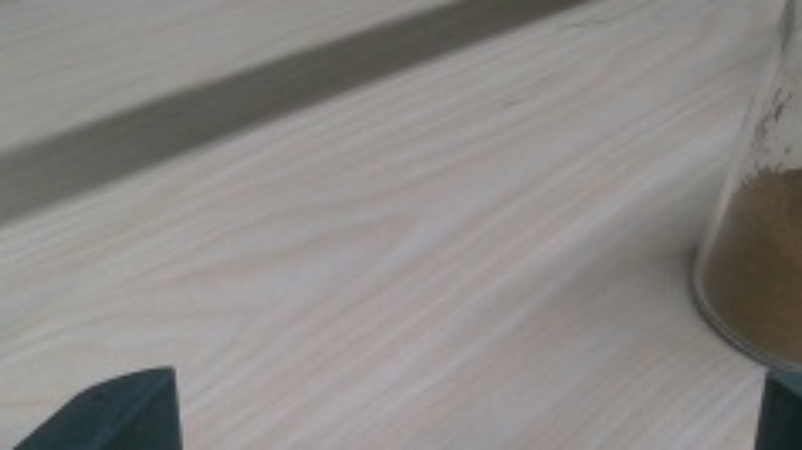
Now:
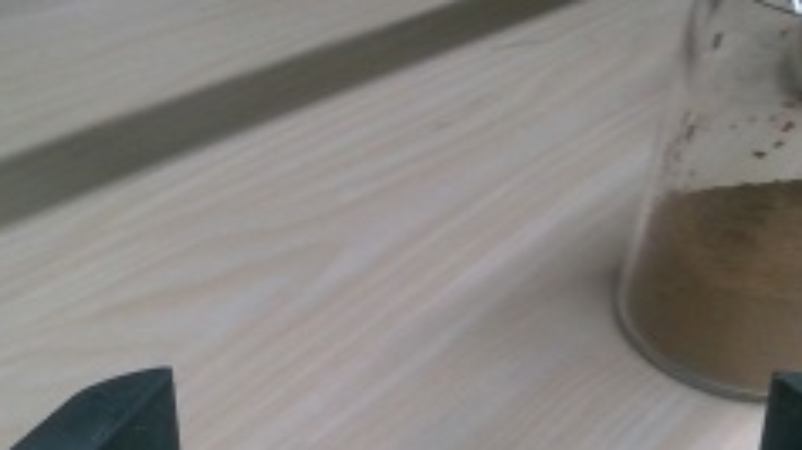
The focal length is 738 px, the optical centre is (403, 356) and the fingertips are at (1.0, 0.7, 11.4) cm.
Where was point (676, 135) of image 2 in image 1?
[766, 112]
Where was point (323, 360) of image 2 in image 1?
[400, 330]
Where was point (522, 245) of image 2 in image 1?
[599, 221]
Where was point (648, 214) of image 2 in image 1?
[731, 192]
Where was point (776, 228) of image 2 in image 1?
out of view
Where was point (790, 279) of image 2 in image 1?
out of view
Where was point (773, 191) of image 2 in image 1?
out of view
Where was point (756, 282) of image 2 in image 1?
out of view
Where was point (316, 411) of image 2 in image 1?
[396, 378]
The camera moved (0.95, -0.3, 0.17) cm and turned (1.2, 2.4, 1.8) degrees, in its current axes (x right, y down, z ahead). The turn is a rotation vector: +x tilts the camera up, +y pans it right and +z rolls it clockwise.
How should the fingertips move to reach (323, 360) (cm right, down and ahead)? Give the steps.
Match in image 1: (400, 330)
Lens distortion: small
Corrected for the turn = (400, 330) rotated by (-1.2, -2.4, -1.8) degrees = (369, 346)
Parallax in x = 369 - 323 = 46 px
Pixels from centre = 369 - 403 = -34 px
Depth = (focal length * move right - pixels from centre * move ahead) / parallax = (738 * 0.95 - (-34) * 0.17) / 46 = (701.1 - (-5.78)) / 46 = 706.88 / 46 = 15.4 cm
Right of the camera = (x - centre x) * depth / focal length = (323 - 403) * 15.4 / 738 = -1.7 cm
Down from the camera = (y - centre y) * depth / focal length = (360 - 356) * 15.4 / 738 = 0.1 cm
Offset = (right, down, depth) - fingertips = (-1.7, 0.1, 15.4) - (1.0, 0.7, 11.4) = (-2.7, -0.6, 4.0) cm
Would closing now pinch that exact spot? no
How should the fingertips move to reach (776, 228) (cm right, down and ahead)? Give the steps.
Match in image 1: out of view, so can't triangulate
Depth by eye: about 13.0 cm
Right of the camera = (x - centre x) * depth / focal length = (776 - 403) * 13.0 / 738 = 6.6 cm
Down from the camera = (y - centre y) * depth / focal length = (228 - 356) * 13.0 / 738 = -2.3 cm
Offset = (right, down, depth) - fingertips = (6.6, -2.3, 13.0) - (1.0, 0.7, 11.4) = (5.6, -3.0, 1.6) cm
Would closing now pinch that exact spot? no
